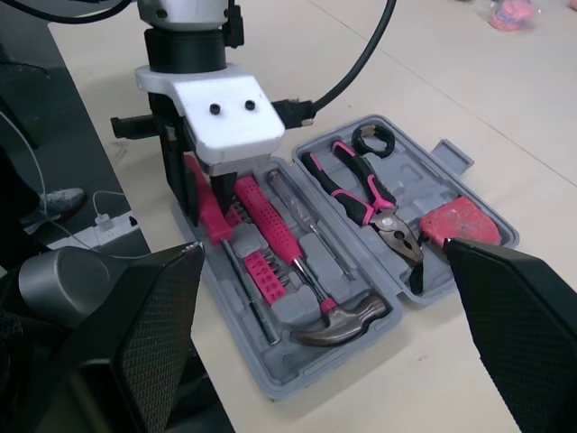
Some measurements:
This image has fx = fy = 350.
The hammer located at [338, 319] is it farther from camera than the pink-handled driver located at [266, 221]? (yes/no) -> No.
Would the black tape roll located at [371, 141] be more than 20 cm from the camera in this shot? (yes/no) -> Yes.
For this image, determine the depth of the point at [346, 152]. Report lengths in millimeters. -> Roughly 373 mm.
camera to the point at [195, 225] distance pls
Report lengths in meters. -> Roughly 0.303 m.
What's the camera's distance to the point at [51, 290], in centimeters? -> Roughly 36.6 cm.
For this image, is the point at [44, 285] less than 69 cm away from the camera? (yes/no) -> Yes.
